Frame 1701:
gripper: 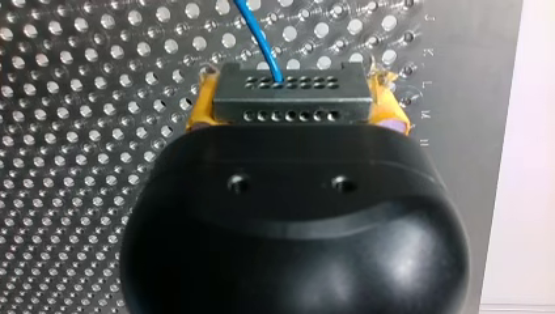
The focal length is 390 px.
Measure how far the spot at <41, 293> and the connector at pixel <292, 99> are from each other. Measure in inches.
15.9 in
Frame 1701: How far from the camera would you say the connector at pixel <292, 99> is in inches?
5.6 in
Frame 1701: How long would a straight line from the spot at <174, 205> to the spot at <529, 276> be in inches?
51.3 in
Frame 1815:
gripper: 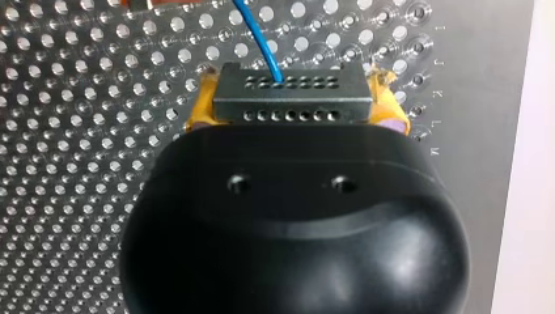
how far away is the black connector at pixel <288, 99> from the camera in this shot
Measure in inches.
4.8 in
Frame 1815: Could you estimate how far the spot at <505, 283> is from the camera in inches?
12.4 in
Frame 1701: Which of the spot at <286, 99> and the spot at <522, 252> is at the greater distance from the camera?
The spot at <522, 252>
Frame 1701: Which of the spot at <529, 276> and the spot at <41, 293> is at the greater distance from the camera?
The spot at <529, 276>
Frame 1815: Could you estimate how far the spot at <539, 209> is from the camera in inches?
11.2 in
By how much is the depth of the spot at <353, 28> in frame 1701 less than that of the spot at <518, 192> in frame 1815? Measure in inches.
1.6 in
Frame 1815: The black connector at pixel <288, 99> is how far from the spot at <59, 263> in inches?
14.1 in
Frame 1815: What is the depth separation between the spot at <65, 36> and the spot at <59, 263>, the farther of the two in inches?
4.1 in
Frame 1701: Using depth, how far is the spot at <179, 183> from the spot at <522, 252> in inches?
48.7 in
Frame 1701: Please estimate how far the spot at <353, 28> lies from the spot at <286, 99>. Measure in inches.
4.9 in
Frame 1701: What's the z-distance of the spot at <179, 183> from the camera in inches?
3.6 in
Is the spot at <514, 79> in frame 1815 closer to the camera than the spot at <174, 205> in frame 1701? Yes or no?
No
